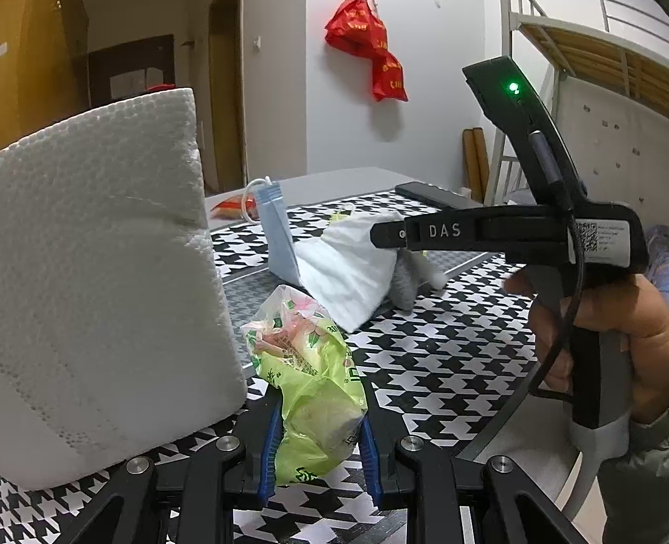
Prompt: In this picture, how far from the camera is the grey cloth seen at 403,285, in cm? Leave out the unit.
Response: 23.7

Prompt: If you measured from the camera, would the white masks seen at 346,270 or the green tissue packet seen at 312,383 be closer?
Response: green tissue packet

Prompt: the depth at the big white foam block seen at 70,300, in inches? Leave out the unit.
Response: 2.9

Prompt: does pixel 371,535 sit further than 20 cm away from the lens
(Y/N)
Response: N

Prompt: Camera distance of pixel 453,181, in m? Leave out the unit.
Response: 2.176

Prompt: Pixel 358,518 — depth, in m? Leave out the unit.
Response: 0.107

